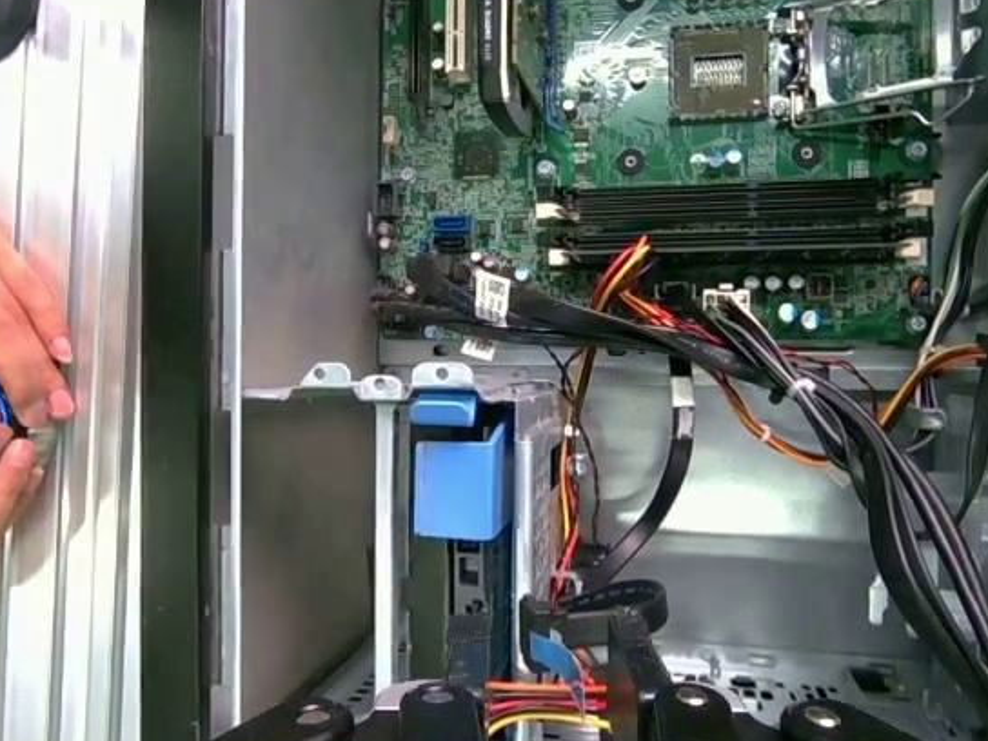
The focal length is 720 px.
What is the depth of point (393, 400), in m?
0.20
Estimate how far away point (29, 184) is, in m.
0.41
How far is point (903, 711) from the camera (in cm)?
29.0
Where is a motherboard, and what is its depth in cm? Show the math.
Location: (602, 82)
Opposite edges: (382, 132), (934, 132)
Span in the image = 934 - 382 = 552 px
True span ≈ 24.1 cm
Depth = focal length × true span / span in the image = 720 × 24.1 / 552 = 31.4 cm
